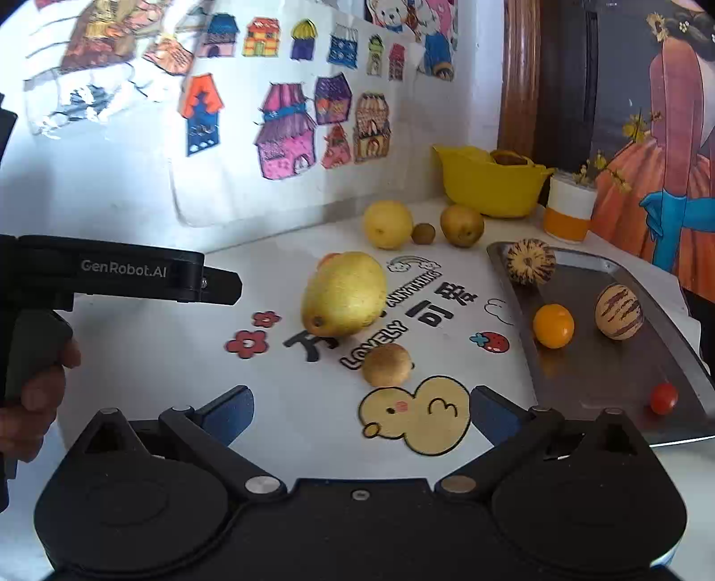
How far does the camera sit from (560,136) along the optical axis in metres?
0.630

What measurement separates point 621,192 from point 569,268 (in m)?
0.491

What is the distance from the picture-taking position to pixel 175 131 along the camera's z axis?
0.765 feet

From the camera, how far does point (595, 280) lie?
32.6 centimetres

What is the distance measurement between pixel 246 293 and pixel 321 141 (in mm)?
202

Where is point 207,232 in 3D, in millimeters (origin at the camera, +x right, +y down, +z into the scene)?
(-156, -77, 305)

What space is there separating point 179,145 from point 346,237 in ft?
0.695

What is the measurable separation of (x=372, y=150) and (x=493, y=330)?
0.301m

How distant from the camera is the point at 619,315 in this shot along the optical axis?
214mm

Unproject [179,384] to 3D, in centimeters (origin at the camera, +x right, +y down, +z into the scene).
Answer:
(-11.3, 4.7, 18.0)

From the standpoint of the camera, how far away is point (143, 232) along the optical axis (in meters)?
0.253

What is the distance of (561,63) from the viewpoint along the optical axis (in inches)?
20.79

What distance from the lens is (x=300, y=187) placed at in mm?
356

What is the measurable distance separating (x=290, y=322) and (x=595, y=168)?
0.450m

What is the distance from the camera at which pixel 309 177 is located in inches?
14.15

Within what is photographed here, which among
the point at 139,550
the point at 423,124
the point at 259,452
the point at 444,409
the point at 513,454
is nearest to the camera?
the point at 139,550

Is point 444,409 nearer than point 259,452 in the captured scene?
No

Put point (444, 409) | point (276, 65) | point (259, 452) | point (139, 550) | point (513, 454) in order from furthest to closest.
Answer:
point (276, 65), point (444, 409), point (259, 452), point (513, 454), point (139, 550)

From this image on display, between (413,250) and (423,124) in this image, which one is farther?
(423,124)

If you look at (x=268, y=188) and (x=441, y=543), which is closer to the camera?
(x=441, y=543)

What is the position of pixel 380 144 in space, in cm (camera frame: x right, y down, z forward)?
(2.5, -22.7, 42.2)

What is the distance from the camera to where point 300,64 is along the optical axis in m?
0.282

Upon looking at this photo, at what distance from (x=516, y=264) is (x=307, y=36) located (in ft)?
1.077
